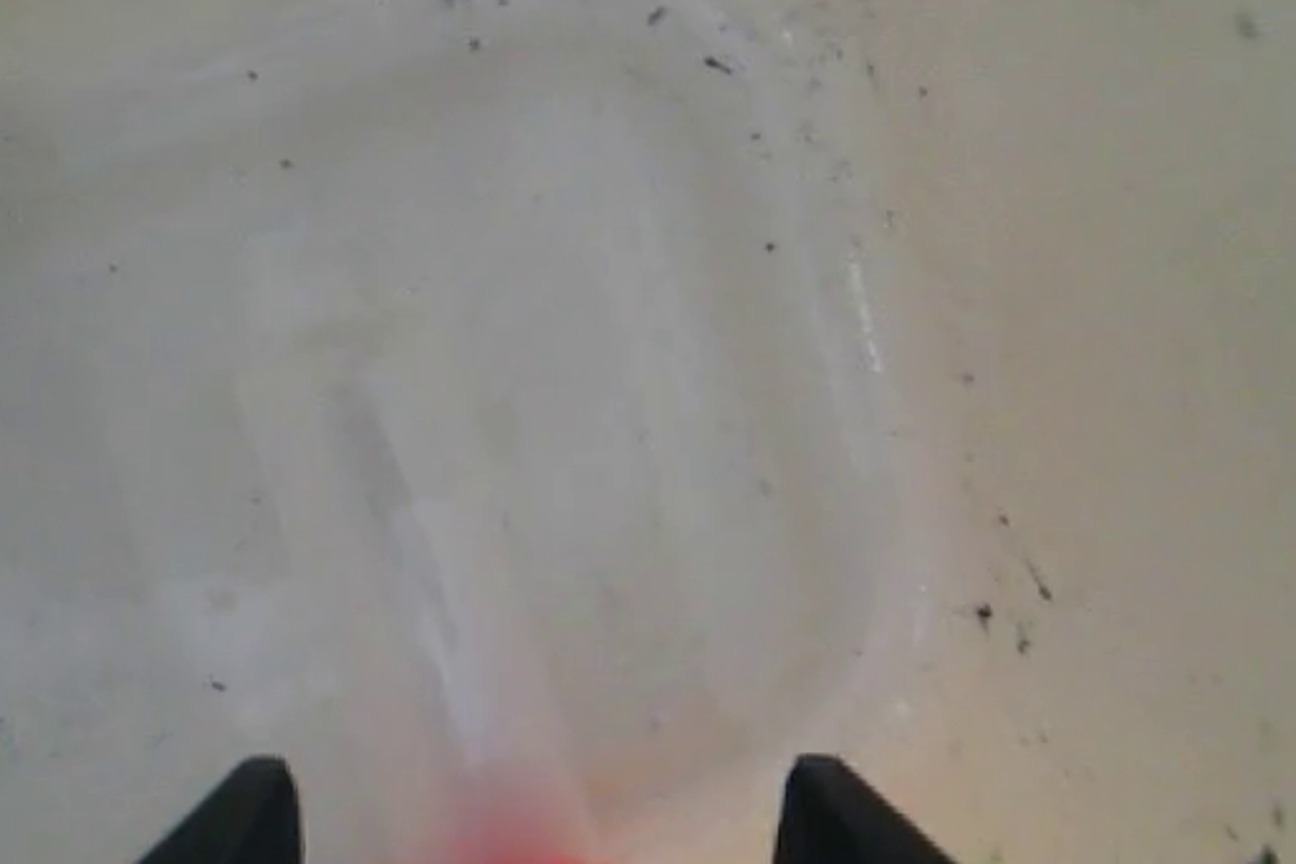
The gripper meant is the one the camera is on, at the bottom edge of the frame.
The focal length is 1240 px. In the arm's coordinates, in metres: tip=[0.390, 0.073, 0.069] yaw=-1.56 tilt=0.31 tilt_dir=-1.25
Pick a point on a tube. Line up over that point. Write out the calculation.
Tube: at (501, 824)
Where the gripper would land: (404, 617)
Offset right in the image ≈ 0.015 m
Offset up in the image ≈ -0.035 m
Image right, in the arm's axes = (cos(yaw), sin(yaw)) = (cos(-1.56), sin(-1.56)) = (0.011, -1.000)
Image up, in the arm's axes = (-sin(yaw), cos(yaw)) = (1.000, 0.011)
Move = offset right × image right + offset up × image up = 0.015 × (0.011, -1.000) + (-0.035) × (1.000, 0.011) = (-0.035, -0.015) m
New position = tip + move = (0.390, 0.073) + (-0.035, -0.015) = (0.355, 0.058) m
Distance to move = √((-0.035)² + (-0.015)²) = 0.038 m
Lined up before moving (within 0.02 m)? 0.038 ≥ 0.02, so no
